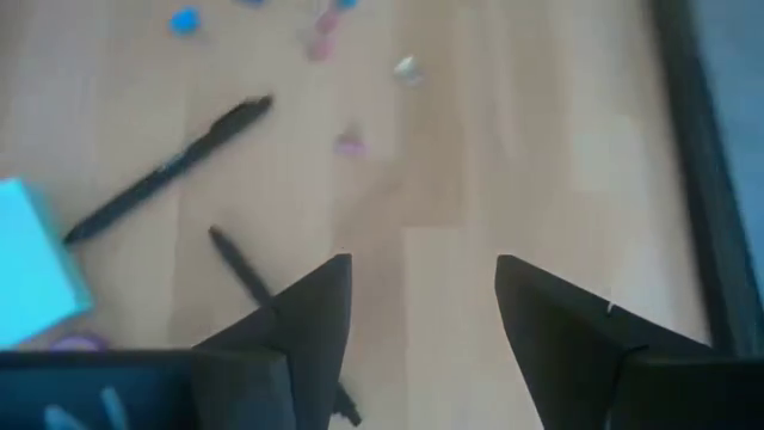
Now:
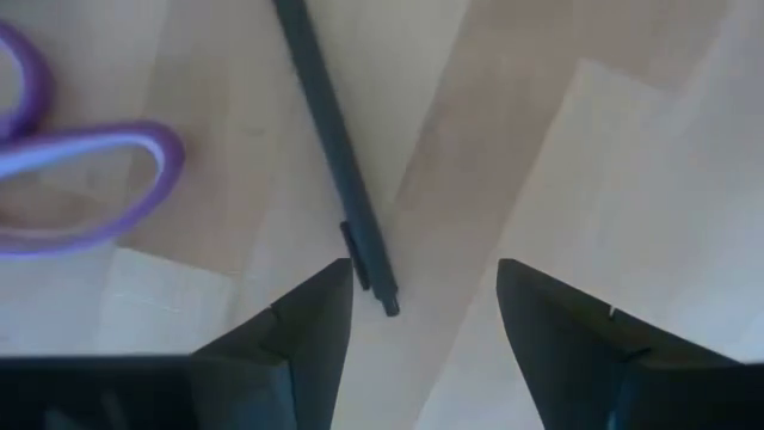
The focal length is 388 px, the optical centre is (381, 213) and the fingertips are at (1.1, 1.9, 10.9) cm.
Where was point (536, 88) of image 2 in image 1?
[386, 251]
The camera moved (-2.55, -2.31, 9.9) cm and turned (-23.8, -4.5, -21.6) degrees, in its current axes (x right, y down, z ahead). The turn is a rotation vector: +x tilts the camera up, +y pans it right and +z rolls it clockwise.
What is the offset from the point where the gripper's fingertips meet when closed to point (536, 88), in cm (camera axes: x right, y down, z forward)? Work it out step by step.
Same point in image 1: (386, 251)
Lens distortion: small
Without the rotation = (386, 251) rotated by (23.8, 4.5, 21.6) degrees = (434, 94)
Parallax in x = 434 - 536 = -102 px
Pixels from centre = 434 - 381 = 53 px
Depth = (focal length * move right - pixels from centre * move ahead) / parallax = (388 * (-2.55) - 53 * 9.9) / (-102) = (-989.4 - 524.7) / (-102) = -1514.1 / (-102) = 14.8 cm
Right of the camera = (x - centre x) * depth / focal length = (536 - 381) * 14.8 / 388 = 5.9 cm
Down from the camera = (y - centre y) * depth / focal length = (88 - 213) * 14.8 / 388 = -4.8 cm
Offset = (right, down, depth) - fingertips = (5.9, -4.8, 14.8) - (1.1, 1.9, 10.9) = (4.8, -6.7, 3.9) cm
Would the fingertips close on that exact spot? no
